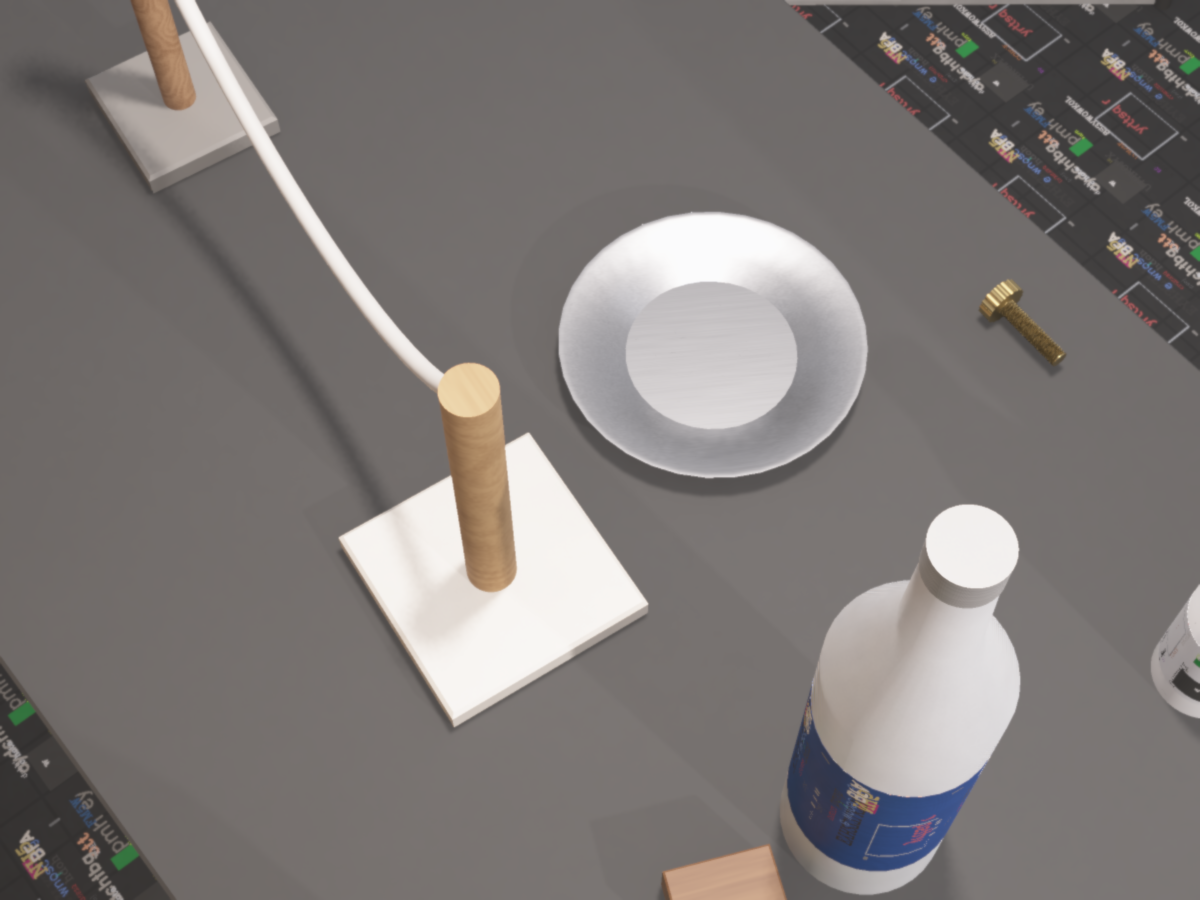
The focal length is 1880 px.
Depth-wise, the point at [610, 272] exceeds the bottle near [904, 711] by 321 millimeters.
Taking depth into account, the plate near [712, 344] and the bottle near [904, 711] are 350 millimeters apart.
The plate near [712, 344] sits 997 millimeters from the camera.
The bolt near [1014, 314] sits 992 millimeters from the camera.
